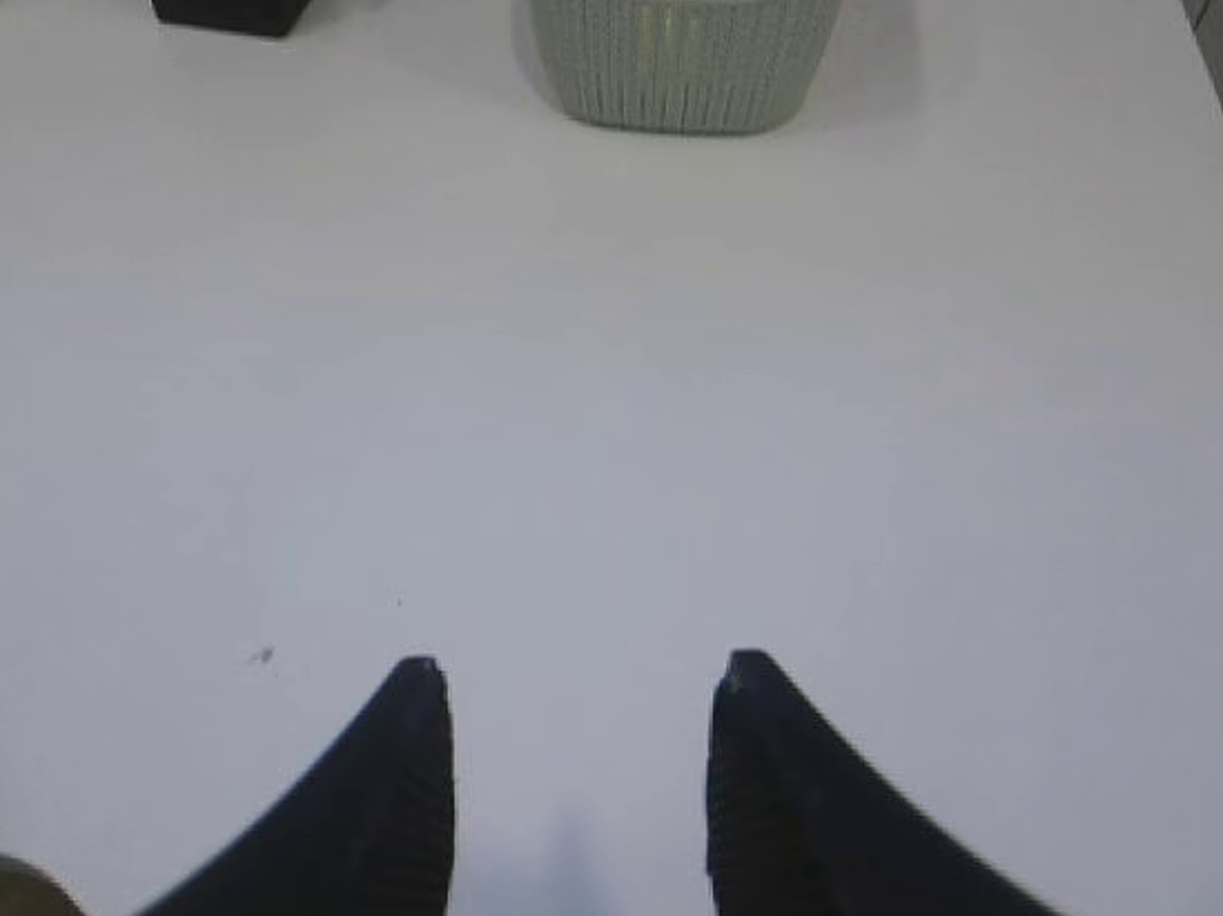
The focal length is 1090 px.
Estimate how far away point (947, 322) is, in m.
0.458
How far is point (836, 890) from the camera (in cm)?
7.4
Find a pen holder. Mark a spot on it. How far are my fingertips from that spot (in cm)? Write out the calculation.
Where the fingertips would meet: pixel (574, 685), depth ≈ 12.1 cm
Pen holder: pixel (718, 63), depth ≈ 49.1 cm
Forward = object depth − fingertip depth = 49.1 − 12.1 = 37.0 cm
Right of the fingertips ≈ 6.1 cm
Down from the fingertips ≈ -20.1 cm
Distance = √(forward² + right² + down²) = √(37.0² + 6.1² + (-20.1)²) = 42.5 cm
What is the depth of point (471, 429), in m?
0.422
